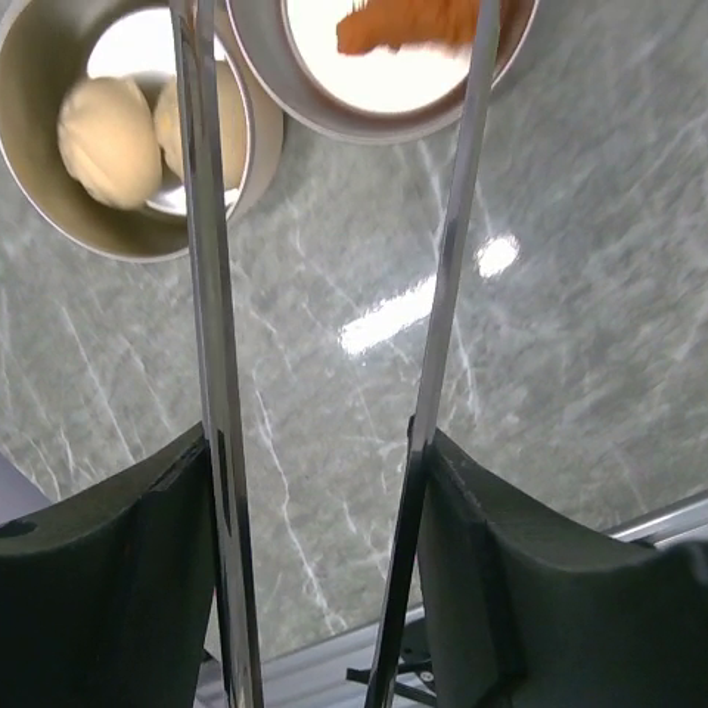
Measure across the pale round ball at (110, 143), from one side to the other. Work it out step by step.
Physical span ≈ 4.5 cm
Opposite edges: (61, 154), (154, 134)
Span in the image = √((154 - 61)² + (154 - 134)²) = 95 px
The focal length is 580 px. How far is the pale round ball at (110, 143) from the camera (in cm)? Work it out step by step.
Distance = focal length · physical span / span in the image = 580 · 4.5 / 95 = 27.5 cm
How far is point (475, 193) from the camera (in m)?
0.29
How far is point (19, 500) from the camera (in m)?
0.44
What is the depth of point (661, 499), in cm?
35.3
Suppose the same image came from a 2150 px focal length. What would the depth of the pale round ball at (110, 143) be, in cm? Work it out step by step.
Distance = focal length · physical span / span in the image = 2150 · 4.5 / 95 = 101.8 cm
